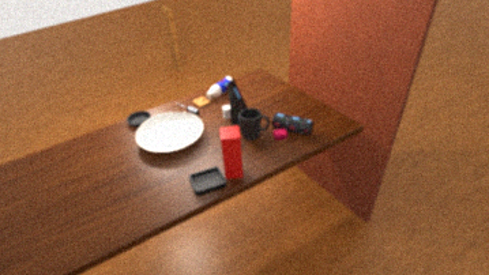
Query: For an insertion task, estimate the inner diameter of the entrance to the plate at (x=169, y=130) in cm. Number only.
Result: 23.7
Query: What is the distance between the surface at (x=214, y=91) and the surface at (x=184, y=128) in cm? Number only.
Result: 23.9
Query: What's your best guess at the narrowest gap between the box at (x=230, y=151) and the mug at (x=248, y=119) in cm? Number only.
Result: 12.3
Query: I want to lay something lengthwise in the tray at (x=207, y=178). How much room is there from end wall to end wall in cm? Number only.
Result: 8.7
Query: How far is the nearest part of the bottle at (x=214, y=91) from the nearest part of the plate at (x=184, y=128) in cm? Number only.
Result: 14.9
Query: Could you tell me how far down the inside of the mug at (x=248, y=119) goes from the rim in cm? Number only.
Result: 8.2
